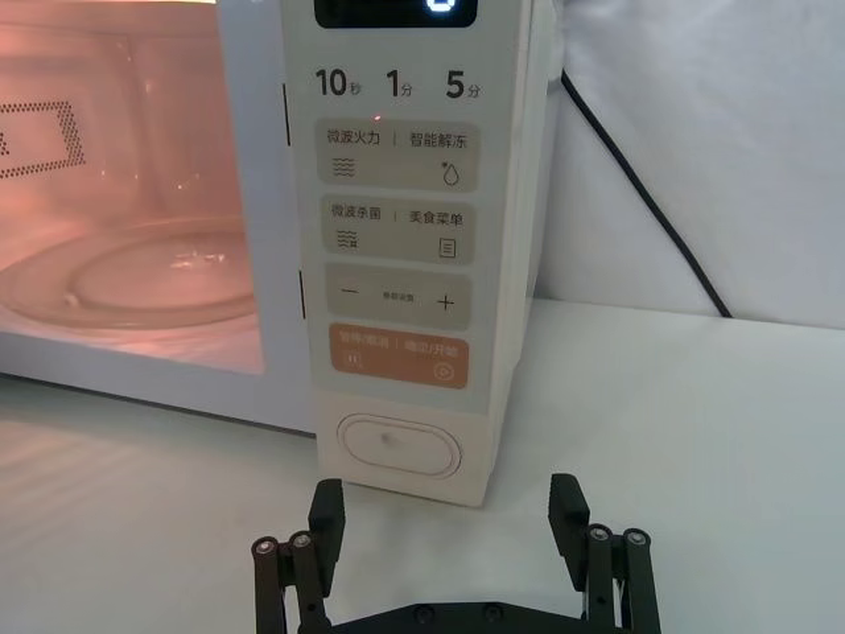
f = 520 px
The distance between the lens and the button is 23.3 cm.
The estimate for the length of the button is 5.7 cm.
